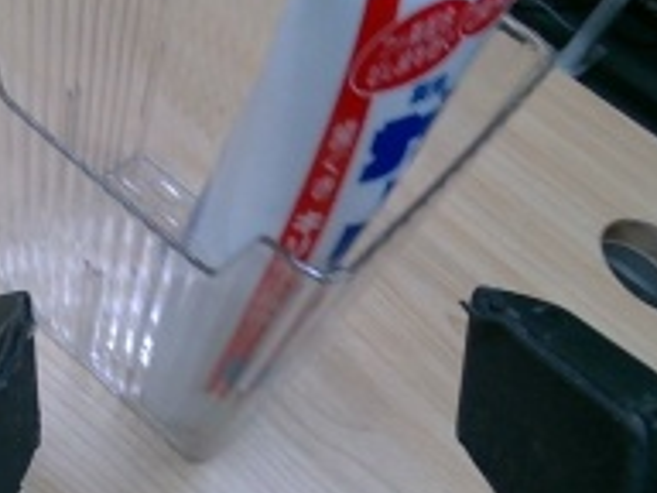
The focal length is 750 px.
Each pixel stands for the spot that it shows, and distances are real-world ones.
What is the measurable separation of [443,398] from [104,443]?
115 mm

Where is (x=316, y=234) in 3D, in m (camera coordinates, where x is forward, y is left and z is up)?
(0.135, 0.003, 0.002)

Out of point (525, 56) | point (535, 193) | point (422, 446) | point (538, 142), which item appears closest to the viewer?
point (525, 56)

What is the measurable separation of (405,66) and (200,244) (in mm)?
55

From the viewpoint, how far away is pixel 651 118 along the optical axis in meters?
1.718

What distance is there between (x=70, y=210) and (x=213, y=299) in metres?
0.044

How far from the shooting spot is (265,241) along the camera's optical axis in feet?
0.428

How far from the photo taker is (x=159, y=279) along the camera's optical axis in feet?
0.521

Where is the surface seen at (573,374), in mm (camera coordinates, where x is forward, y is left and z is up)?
(83, -25, -13)

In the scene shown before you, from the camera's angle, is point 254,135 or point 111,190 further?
point 111,190

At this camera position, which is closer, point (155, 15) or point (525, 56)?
point (525, 56)

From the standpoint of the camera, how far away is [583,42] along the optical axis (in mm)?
1644

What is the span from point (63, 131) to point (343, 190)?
0.427 feet

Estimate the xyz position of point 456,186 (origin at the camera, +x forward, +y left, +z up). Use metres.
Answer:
(0.328, -0.051, 0.025)

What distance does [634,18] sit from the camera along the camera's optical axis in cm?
194.8

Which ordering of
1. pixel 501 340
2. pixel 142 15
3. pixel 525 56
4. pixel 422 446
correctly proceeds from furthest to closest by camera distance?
pixel 422 446
pixel 142 15
pixel 525 56
pixel 501 340

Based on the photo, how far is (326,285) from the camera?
0.436 ft

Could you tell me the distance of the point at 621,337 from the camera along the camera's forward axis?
309 millimetres

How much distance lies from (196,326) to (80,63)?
0.322ft

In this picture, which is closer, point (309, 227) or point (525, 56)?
point (309, 227)

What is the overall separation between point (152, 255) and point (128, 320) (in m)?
0.032

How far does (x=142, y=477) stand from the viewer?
203 mm

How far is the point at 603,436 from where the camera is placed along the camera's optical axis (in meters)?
0.077
